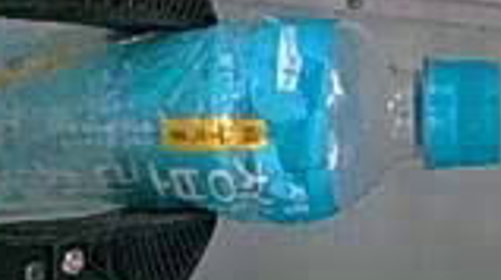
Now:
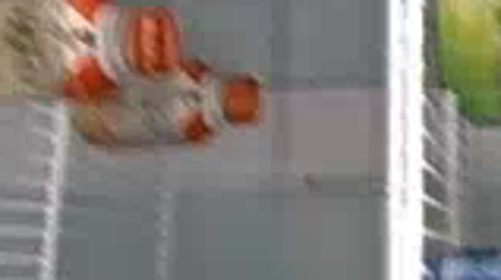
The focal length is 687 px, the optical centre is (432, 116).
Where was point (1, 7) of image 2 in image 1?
out of view
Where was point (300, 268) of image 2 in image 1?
hidden
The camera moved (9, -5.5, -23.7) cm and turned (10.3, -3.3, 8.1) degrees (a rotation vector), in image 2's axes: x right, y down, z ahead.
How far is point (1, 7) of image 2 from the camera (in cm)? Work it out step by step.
Same point in image 1: out of view, so can't triangulate
Depth ≈ 37.1 cm
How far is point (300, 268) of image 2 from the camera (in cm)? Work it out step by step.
Same point in image 1: hidden, so can't triangulate
Depth ≈ 63.6 cm
